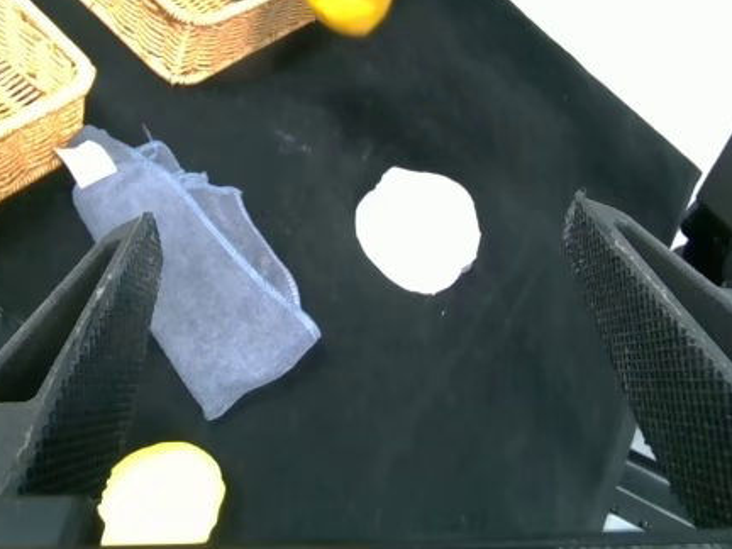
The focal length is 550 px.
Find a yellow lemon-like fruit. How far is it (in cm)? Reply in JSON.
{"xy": [163, 493], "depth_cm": 26.0}
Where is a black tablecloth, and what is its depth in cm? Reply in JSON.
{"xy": [466, 126], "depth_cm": 58.2}
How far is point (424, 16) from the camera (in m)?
0.666
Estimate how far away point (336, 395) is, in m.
0.368
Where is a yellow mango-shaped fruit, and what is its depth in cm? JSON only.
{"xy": [351, 0], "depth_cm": 35.7}
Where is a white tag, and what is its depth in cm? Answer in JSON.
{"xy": [90, 163], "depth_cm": 35.4}
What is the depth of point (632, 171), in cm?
66.2
